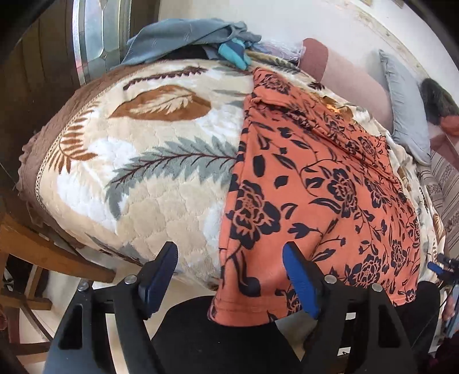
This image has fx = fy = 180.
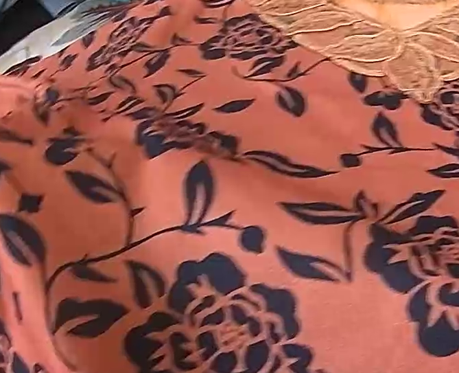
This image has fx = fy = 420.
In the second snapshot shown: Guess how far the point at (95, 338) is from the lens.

15.6 centimetres.

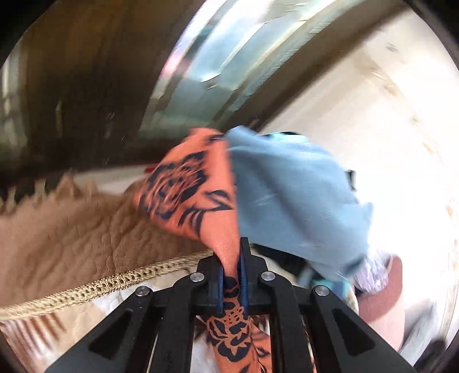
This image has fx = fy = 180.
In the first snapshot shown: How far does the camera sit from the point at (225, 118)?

24.6 centimetres.

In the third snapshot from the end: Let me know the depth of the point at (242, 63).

40.2 centimetres.

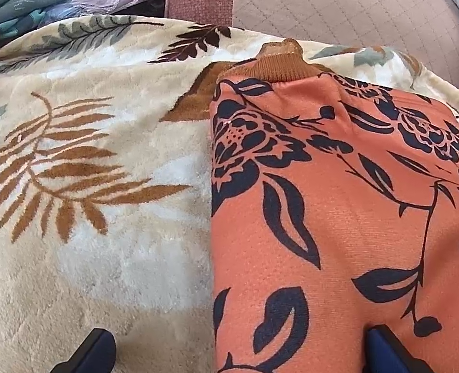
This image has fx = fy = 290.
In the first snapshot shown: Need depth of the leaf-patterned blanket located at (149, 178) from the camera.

17.6 centimetres.

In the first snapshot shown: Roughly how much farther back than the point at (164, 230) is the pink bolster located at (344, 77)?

33.9 centimetres.

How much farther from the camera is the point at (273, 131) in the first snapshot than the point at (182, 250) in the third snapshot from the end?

4.9 centimetres.

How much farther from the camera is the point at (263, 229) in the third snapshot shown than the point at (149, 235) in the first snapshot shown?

6.8 centimetres.

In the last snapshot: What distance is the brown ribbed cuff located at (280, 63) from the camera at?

18.7 centimetres.

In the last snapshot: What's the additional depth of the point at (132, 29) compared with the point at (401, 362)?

23.3 centimetres.

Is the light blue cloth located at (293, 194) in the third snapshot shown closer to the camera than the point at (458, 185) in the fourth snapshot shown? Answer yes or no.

No.

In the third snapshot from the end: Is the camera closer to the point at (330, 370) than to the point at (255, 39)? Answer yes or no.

Yes.

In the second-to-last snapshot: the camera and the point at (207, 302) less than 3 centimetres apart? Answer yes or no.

No.

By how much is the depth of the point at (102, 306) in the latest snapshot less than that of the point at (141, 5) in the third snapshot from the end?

26.7 centimetres.

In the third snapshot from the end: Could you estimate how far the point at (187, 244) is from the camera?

18.0 centimetres.

